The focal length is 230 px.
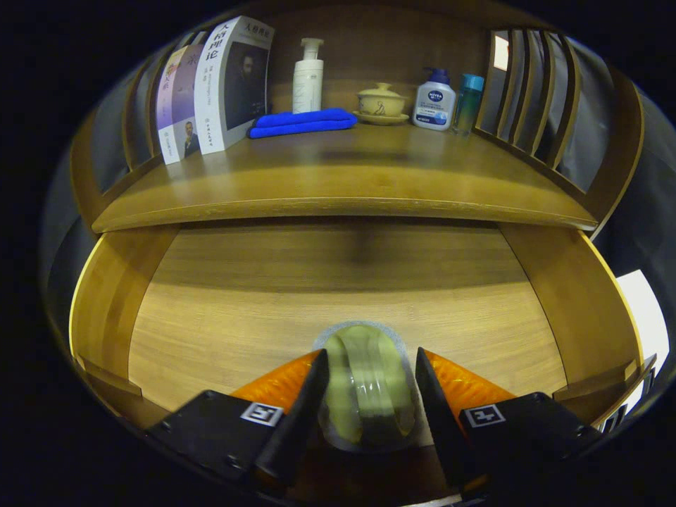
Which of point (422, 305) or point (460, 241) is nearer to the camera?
point (422, 305)

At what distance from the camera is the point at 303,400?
0.082 meters

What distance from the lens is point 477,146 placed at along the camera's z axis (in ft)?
0.783

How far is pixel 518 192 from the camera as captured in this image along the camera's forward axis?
0.448 feet

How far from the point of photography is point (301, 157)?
18.0 cm

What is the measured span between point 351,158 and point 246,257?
16.4 cm

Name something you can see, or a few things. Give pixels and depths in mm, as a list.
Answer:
- tape roll (367, 383): 120 mm
- drawer (219, 331): 182 mm

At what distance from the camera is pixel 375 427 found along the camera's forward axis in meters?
0.094

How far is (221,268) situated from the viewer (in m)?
0.237

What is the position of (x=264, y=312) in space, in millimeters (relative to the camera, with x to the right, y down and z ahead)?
(-69, 60, 197)

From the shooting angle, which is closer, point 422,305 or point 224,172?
point 224,172

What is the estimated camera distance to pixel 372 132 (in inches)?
9.64

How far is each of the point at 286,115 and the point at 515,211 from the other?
28.6cm

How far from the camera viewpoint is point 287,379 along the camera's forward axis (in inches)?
4.05

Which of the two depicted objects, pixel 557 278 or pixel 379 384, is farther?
pixel 557 278

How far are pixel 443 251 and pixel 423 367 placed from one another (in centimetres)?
17.0

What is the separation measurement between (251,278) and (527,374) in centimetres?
29.1

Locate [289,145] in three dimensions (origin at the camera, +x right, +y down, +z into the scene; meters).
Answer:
(-0.056, -0.128, 0.213)
